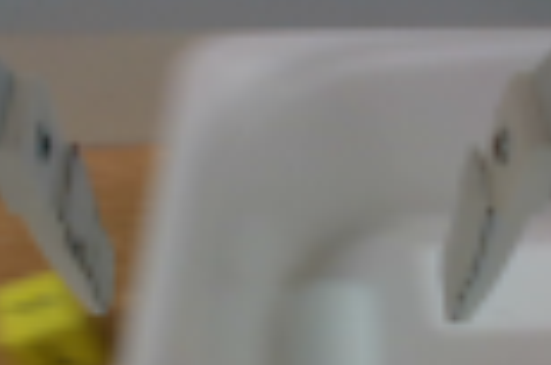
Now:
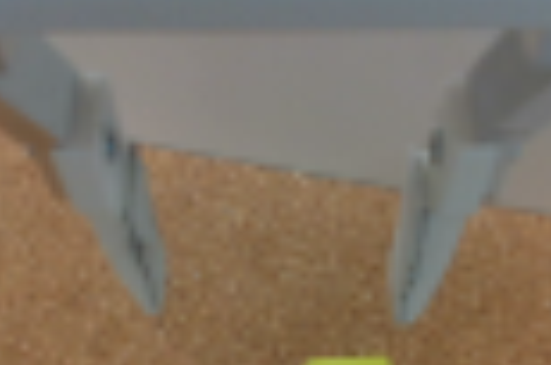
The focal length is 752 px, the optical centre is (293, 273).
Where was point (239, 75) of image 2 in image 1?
out of view
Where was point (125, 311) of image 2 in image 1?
out of view
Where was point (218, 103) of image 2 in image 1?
out of view
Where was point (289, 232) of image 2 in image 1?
out of view
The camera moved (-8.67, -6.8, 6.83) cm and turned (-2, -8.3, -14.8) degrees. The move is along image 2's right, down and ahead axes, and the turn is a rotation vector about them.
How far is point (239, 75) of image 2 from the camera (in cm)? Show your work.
Same point in image 1: out of view, so can't triangulate
Depth by eye ≈ 43.9 cm
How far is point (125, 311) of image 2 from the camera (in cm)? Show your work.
Same point in image 1: out of view, so can't triangulate
Depth by eye ≈ 34.8 cm
